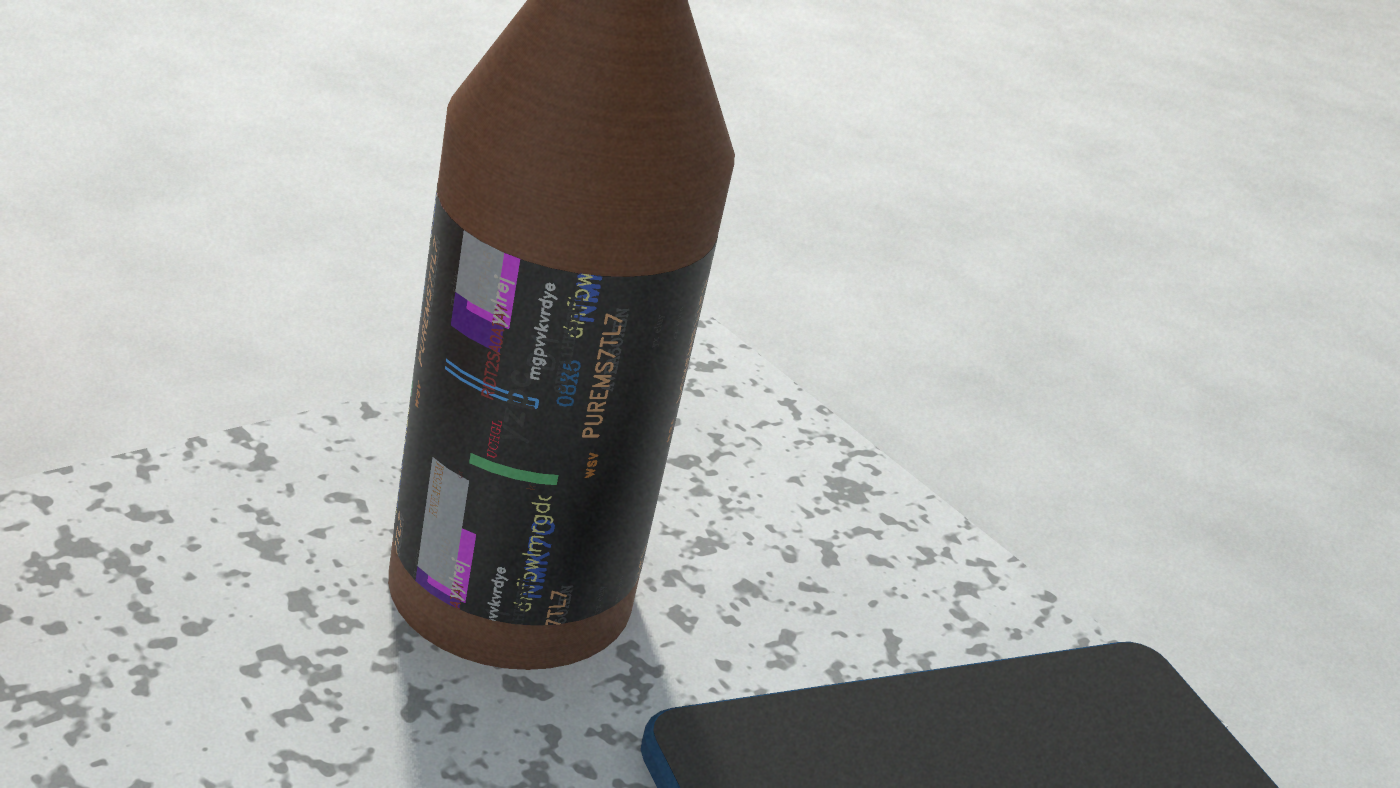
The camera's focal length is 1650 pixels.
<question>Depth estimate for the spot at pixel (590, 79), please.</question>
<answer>Measured from the camera, the spot at pixel (590, 79) is 34.6 centimeters away.</answer>
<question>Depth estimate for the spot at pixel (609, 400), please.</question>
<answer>Measured from the camera, the spot at pixel (609, 400) is 37.9 centimeters away.</answer>
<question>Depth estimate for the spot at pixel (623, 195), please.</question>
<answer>Measured from the camera, the spot at pixel (623, 195) is 35.0 centimeters away.</answer>
